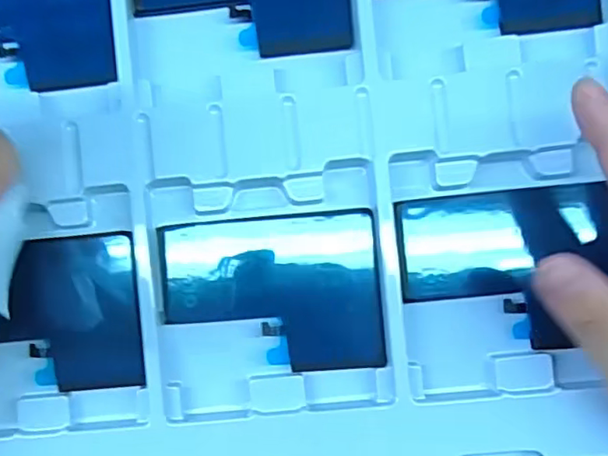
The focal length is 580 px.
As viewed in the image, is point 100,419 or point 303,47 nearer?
point 100,419

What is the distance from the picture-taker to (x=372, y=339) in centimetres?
24.4

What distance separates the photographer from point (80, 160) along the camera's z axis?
23.7 cm

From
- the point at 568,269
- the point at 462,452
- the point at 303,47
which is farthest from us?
the point at 303,47

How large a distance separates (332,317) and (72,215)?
0.397 feet

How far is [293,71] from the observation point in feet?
0.837

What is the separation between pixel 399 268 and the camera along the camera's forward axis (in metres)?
0.243

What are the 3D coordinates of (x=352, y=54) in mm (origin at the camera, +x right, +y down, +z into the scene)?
(18, -70, 258)

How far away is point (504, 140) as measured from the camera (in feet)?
0.829

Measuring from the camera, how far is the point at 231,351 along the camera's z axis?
240 millimetres

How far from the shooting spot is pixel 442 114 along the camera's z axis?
0.252 meters

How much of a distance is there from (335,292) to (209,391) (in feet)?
0.221

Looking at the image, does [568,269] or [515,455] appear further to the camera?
[515,455]

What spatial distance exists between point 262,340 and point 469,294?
88 millimetres

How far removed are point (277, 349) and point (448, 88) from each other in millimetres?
127

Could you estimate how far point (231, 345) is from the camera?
24.1 centimetres

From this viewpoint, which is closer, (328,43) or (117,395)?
(117,395)

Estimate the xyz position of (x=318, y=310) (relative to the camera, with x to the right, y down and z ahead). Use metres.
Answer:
(0.005, 0.035, 0.243)

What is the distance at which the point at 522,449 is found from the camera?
238mm

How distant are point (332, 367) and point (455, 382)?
0.053m

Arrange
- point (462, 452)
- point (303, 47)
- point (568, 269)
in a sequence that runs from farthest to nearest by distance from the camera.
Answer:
point (303, 47) > point (462, 452) > point (568, 269)

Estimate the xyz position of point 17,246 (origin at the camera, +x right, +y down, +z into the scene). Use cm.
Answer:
(-10.3, 0.6, 19.8)

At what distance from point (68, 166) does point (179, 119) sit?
0.164 feet
